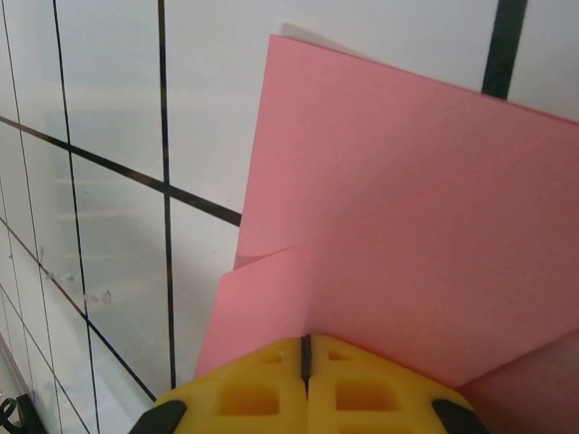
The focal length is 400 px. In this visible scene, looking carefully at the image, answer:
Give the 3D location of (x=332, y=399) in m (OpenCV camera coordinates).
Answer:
(0.007, 0.029, 0.063)

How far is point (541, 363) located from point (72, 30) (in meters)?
0.203

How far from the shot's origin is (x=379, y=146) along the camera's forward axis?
7.2 centimetres

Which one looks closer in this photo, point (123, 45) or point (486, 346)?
point (486, 346)

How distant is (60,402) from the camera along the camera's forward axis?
333mm

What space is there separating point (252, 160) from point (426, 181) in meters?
0.046

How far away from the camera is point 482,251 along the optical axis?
6.2 cm

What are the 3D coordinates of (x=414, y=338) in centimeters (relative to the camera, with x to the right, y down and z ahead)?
(2.4, 2.3, 7.4)

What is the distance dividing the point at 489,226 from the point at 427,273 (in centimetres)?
1.4

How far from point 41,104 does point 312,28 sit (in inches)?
8.08

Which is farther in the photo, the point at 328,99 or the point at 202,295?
the point at 202,295

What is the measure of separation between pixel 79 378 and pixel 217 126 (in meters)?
0.244

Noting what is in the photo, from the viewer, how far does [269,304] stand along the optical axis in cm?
10.3

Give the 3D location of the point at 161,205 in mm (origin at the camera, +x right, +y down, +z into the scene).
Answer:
(-45, -4, 139)

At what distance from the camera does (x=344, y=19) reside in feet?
0.241

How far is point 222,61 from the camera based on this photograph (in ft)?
0.334

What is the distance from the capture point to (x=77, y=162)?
195mm

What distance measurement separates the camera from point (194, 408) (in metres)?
0.062

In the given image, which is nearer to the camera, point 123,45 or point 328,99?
point 328,99

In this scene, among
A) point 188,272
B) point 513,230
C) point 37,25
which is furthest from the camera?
point 37,25

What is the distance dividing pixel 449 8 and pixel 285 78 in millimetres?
37

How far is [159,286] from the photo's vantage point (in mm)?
152

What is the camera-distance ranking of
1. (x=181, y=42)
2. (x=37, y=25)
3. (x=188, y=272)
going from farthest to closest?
(x=37, y=25) > (x=188, y=272) > (x=181, y=42)
